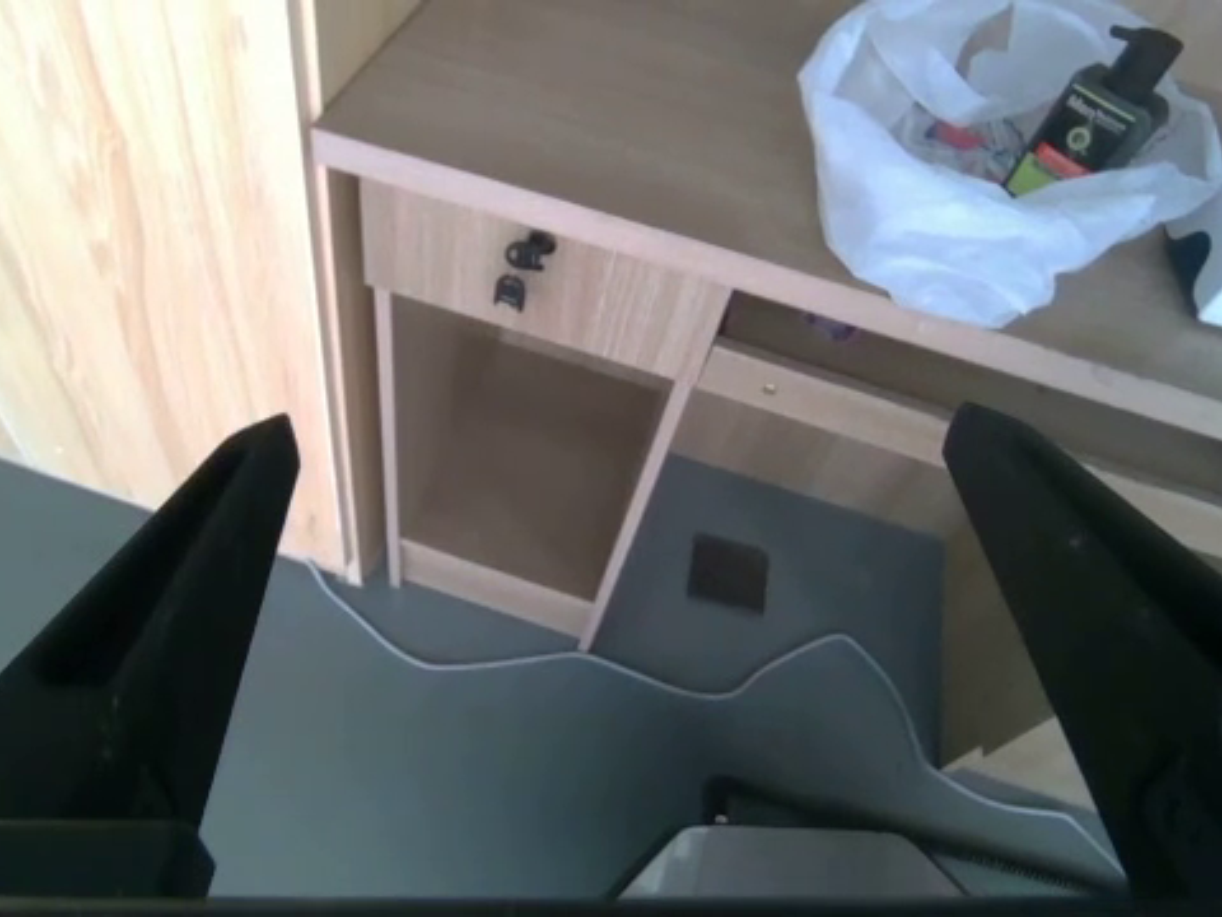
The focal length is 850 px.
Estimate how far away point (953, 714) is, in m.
1.123
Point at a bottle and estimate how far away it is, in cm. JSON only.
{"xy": [1108, 113], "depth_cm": 59.7}
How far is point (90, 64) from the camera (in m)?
0.625
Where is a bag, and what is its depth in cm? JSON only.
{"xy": [961, 245], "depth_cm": 54.3}
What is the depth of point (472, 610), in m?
1.154
